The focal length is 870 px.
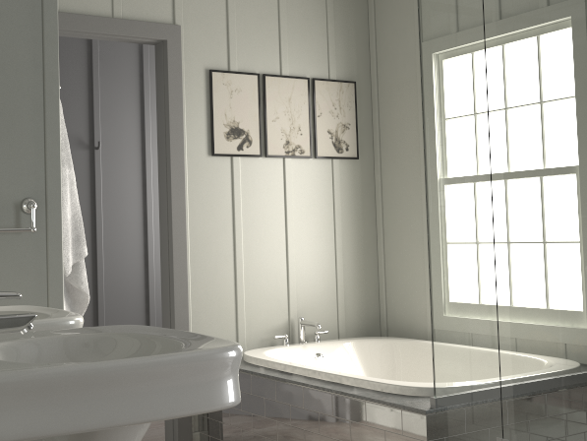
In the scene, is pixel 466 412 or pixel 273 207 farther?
pixel 273 207

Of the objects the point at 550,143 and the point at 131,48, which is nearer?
the point at 550,143

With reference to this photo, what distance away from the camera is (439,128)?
10.2ft

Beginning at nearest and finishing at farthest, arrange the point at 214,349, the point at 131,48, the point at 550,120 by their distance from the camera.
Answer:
the point at 214,349 < the point at 550,120 < the point at 131,48

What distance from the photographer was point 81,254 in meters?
3.20

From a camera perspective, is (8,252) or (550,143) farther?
(8,252)

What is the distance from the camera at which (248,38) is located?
15.5 ft

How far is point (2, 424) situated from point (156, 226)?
4.52 meters

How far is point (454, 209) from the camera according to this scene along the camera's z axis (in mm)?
3051

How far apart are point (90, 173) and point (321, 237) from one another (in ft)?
5.35

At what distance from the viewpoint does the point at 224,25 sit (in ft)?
15.3

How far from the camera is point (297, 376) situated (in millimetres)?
3890

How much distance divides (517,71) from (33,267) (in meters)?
1.75

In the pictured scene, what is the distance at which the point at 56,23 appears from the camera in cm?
305

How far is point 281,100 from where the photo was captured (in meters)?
4.83

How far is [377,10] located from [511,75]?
2.49 meters

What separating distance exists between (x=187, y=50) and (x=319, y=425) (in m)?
2.06

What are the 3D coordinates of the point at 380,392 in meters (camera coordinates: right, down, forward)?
(0.34, 0.67, 3.48)

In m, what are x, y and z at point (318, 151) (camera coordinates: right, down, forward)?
(0.14, -0.40, 4.97)

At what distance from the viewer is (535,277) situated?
9.11ft

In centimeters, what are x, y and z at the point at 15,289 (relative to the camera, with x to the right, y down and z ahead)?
(-96, 24, 295)

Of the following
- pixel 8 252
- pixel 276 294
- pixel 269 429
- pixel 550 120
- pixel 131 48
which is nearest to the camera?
pixel 550 120

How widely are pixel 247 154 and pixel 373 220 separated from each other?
3.13 feet
